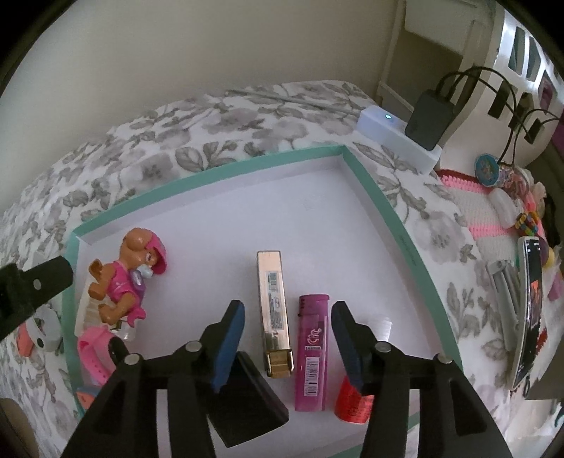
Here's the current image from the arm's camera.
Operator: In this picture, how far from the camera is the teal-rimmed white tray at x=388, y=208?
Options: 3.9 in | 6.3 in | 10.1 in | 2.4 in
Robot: 6.3 in
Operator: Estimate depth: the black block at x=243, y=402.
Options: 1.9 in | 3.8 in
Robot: 3.8 in
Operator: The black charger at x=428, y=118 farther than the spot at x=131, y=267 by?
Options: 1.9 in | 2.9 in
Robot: 1.9 in
